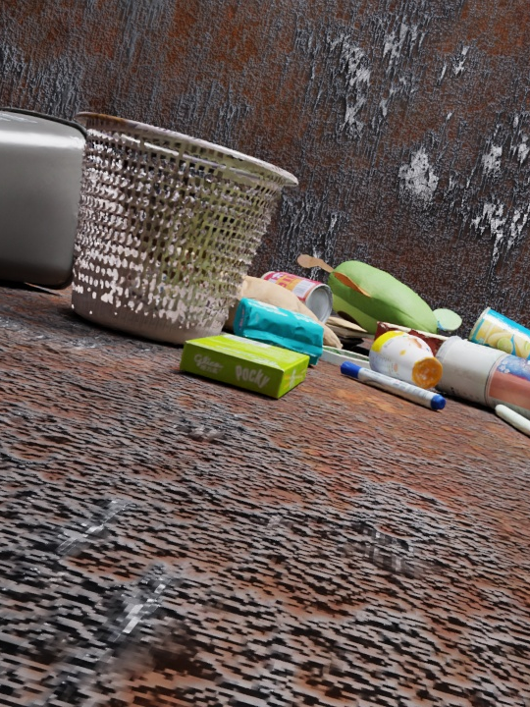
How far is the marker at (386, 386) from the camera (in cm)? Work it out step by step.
Edges: (340, 366), (445, 405)
Real size across the line of sight ~ 11.9 cm
Size in the image = sqrt((445 - 340)**2 + (405 - 366)**2) = 112 px
Focal length ~ 900 px
Distance = focal length * real size / size in the image = 900 * 11.9 / 112 = 95.6 cm
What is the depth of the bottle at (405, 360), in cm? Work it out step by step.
Edges: (369, 348), (442, 374)
Real size across the line of sight ~ 8.6 cm
Size in the image = sqrt((442 - 369)**2 + (374 - 348)**2) = 77 px
Distance = focal length * real size / size in the image = 900 * 8.6 / 77 = 100.5 cm
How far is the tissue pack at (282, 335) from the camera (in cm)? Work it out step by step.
Edges: (235, 311), (322, 346)
Real size across the line of sight ~ 10.9 cm
Size in the image = sqrt((322 - 235)**2 + (346 - 311)**2) = 94 px
Distance = focal length * real size / size in the image = 900 * 10.9 / 94 = 104.4 cm
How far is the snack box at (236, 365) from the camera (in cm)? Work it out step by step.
Edges: (183, 346), (304, 379)
Real size across the line of sight ~ 11.0 cm
Size in the image = sqrt((304 - 183)**2 + (379 - 346)**2) = 125 px
Distance = focal length * real size / size in the image = 900 * 11.0 / 125 = 79.2 cm
